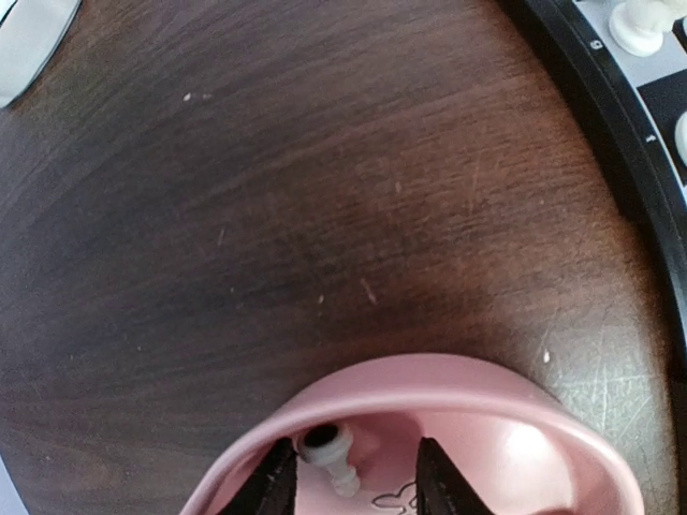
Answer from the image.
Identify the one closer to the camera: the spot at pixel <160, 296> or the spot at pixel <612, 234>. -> the spot at pixel <612, 234>
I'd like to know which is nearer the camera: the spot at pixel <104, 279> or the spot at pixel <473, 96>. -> the spot at pixel <473, 96>
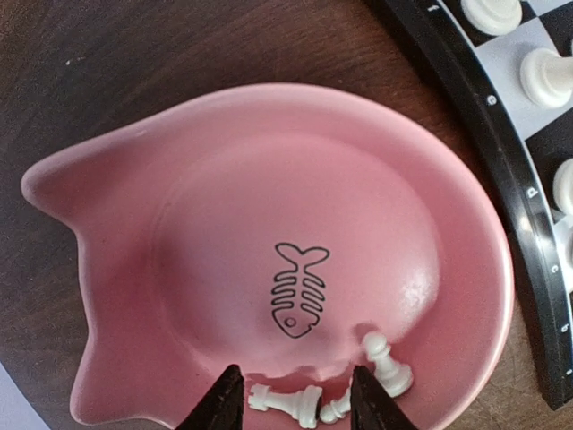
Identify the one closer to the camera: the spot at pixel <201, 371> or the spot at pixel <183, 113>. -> the spot at pixel <183, 113>
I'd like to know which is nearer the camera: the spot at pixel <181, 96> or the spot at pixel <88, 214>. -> the spot at pixel <88, 214>
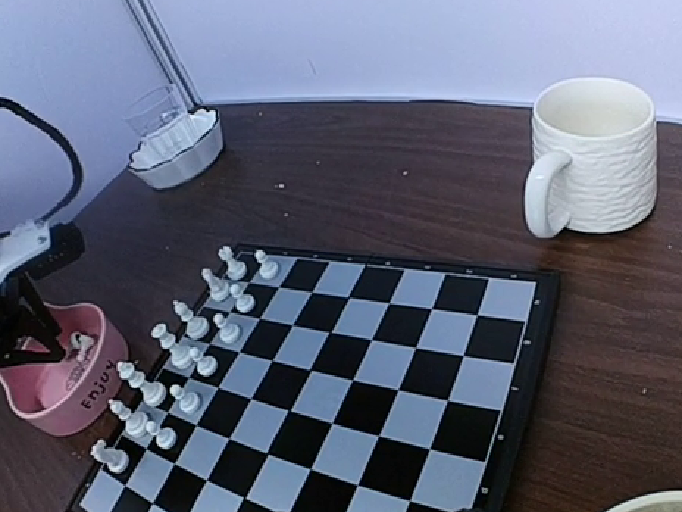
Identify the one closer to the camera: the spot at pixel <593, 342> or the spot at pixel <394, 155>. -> the spot at pixel <593, 342>
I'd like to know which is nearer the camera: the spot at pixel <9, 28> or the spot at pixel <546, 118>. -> the spot at pixel <546, 118>
